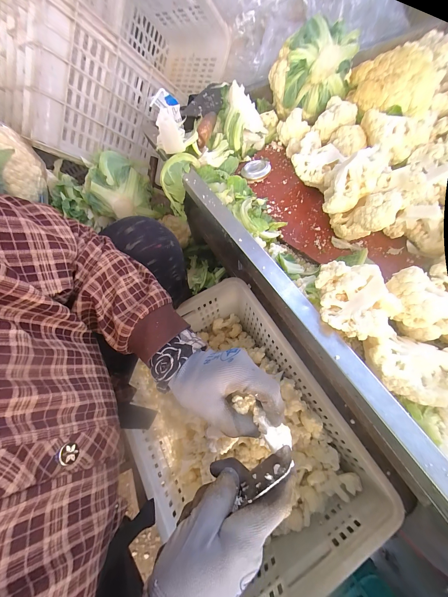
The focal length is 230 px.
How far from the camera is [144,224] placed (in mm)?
364

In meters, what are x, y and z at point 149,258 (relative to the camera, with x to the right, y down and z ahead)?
(-0.116, -0.063, 0.357)

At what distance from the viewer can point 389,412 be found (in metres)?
0.250

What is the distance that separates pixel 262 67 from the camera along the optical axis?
0.707m

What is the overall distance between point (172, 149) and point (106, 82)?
28.1 cm

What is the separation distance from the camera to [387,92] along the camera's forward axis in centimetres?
46.6

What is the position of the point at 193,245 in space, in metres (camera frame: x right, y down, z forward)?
(-0.116, -0.201, 0.875)

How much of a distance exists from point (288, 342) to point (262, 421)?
27.8 centimetres

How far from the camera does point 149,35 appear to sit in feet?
2.731

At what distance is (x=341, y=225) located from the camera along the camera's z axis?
0.397m

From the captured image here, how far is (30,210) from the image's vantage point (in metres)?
0.243

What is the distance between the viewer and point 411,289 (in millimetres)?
297

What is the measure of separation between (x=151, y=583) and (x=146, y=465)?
0.279 m

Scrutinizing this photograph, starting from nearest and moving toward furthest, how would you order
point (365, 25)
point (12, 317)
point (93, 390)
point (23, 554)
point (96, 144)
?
point (23, 554) → point (12, 317) → point (93, 390) → point (96, 144) → point (365, 25)

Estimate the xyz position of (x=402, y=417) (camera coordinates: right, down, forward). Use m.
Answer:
(0.194, 0.130, 0.249)

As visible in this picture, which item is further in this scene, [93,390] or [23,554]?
[93,390]

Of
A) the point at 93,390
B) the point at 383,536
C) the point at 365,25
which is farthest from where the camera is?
the point at 365,25

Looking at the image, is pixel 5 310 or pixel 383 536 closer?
pixel 5 310

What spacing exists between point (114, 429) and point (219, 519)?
0.139m

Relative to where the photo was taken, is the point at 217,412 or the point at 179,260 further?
the point at 179,260

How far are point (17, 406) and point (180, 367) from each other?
0.134 m

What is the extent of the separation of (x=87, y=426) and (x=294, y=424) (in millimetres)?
424

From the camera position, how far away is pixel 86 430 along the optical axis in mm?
218
